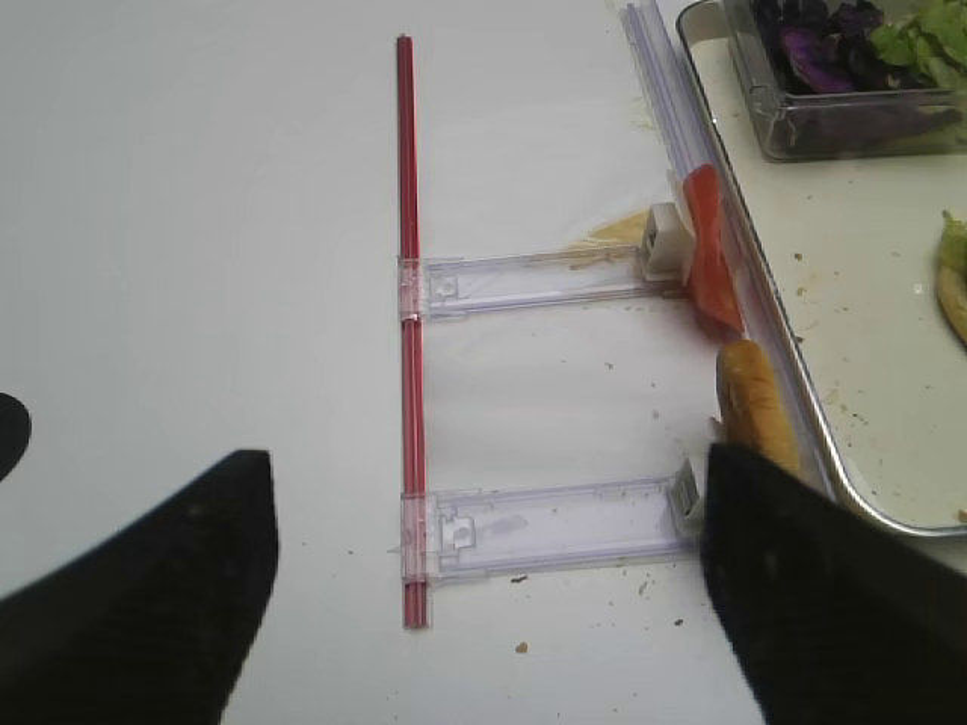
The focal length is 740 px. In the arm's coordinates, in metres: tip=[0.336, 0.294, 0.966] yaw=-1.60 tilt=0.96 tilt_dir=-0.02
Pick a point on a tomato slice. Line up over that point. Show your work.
Tomato slice: pixel (710, 280)
Where the gripper would land: (493, 691)
Offset right in the picture ≈ 0.109 m
Offset up in the picture ≈ 0.173 m
Picture right, in the arm's axes = (cos(yaw), sin(yaw)) = (cos(-1.60), sin(-1.60)) = (-0.029, -1.000)
Picture up, in the arm's axes = (-sin(yaw), cos(yaw)) = (1.000, -0.029)
Move = offset right * picture right + offset up * picture up = 0.109 * (-0.029, -1.000) + 0.173 * (1.000, -0.029) = (0.170, -0.114) m
Target = tip + move = (0.336, 0.294) + (0.170, -0.114) = (0.506, 0.180) m
Length of the move = sqrt(0.170^2 + (-0.114)^2) = 0.205 m
Lined up already (within 0.02 m)? 0.205 >= 0.02, so no
